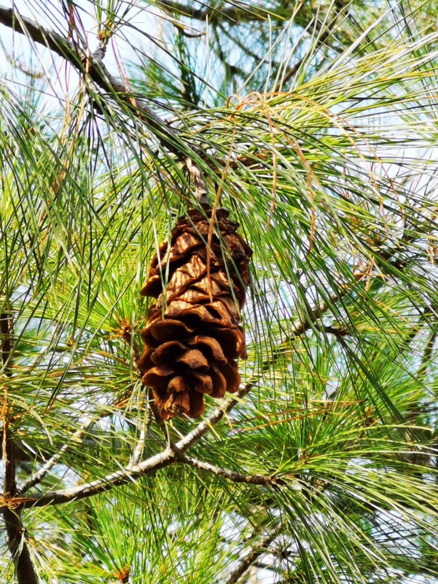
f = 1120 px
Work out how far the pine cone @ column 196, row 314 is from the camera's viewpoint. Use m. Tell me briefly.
The pine cone @ column 196, row 314 lies at roughly 0.79 m from the camera.
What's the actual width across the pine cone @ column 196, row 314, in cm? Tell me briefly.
Measured across, the pine cone @ column 196, row 314 comes to 6 cm.
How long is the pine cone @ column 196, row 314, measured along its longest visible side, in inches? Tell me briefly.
At full length, the pine cone @ column 196, row 314 measures close to 6 in.
